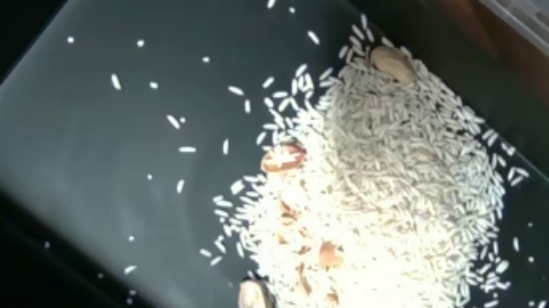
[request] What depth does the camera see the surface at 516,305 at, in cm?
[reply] 22 cm.
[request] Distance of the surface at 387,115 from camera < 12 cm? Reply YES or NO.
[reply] NO.
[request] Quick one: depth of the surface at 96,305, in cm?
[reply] 23 cm.
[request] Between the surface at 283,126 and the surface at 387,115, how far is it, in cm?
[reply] 5 cm.
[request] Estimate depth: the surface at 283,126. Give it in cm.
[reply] 23 cm.
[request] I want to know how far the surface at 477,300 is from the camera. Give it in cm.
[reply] 23 cm.
